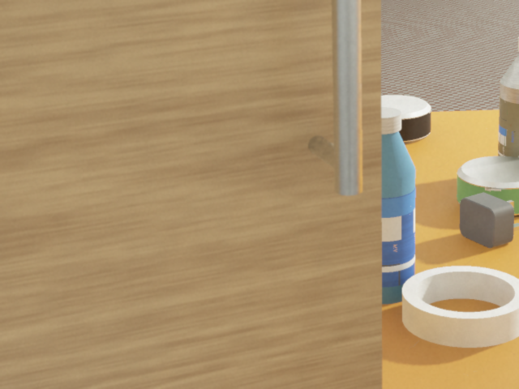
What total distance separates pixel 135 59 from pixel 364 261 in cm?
13.7

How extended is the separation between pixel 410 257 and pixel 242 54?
55.6 cm

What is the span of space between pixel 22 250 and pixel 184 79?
90 mm

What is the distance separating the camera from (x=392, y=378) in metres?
0.914

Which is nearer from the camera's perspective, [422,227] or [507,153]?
[422,227]

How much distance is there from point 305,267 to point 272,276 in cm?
1.5

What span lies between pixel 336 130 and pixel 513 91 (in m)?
0.789

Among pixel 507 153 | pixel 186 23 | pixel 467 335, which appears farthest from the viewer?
pixel 507 153

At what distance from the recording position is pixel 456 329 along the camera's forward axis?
37.41 inches

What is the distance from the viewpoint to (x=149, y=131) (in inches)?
19.33

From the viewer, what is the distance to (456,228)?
3.852 ft

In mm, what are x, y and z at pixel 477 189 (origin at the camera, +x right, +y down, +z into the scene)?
(203, -5, 1193)

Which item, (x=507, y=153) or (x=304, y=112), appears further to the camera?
(x=507, y=153)

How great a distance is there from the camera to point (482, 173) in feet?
3.971

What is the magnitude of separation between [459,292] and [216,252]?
0.547m

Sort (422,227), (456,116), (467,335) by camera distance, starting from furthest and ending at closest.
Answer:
(456,116)
(422,227)
(467,335)

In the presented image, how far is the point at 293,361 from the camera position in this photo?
54.8 cm

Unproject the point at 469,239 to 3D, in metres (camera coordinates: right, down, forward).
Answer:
(0.189, 0.040, 1.148)

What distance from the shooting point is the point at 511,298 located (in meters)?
1.000

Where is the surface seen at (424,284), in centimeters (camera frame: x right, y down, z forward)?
(13.1, 7.2, 101.6)

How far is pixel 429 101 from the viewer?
151.99 inches

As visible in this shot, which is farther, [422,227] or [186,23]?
[422,227]

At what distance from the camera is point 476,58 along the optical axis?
170.09 inches
